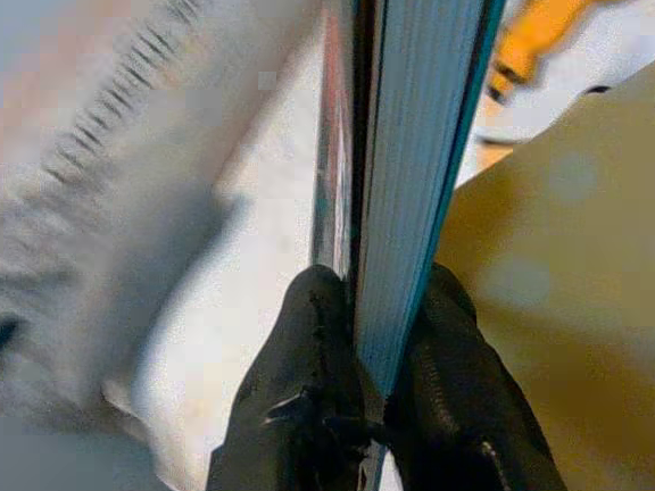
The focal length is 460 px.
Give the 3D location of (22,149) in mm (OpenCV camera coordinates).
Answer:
(-599, -188, 894)

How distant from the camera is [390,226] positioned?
60mm

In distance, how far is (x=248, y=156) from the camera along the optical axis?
88.3 centimetres

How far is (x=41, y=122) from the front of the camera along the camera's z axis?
908mm

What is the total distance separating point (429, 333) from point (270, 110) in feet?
3.078

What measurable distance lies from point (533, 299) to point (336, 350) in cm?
4.9

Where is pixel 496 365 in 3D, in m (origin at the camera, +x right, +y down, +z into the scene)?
(0.024, 0.017, 0.064)

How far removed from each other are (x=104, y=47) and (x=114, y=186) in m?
0.283

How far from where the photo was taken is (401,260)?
0.063 metres

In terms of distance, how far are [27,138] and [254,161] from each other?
46.6 centimetres

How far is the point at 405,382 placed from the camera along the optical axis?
0.215 feet

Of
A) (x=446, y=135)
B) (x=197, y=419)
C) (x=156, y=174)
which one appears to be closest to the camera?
(x=446, y=135)

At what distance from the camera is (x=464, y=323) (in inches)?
2.72

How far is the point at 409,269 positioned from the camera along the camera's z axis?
6.4cm

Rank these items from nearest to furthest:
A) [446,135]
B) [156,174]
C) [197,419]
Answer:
[446,135], [197,419], [156,174]

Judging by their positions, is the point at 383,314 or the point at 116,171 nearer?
the point at 383,314

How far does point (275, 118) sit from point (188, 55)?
1.043ft

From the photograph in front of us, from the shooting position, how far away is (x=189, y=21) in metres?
1.007

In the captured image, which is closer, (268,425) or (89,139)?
(268,425)

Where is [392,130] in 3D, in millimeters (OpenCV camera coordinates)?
(8, -14, 56)

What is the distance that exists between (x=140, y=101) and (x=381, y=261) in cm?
105.0

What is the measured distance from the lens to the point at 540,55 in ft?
0.786

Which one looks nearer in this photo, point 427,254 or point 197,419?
point 427,254
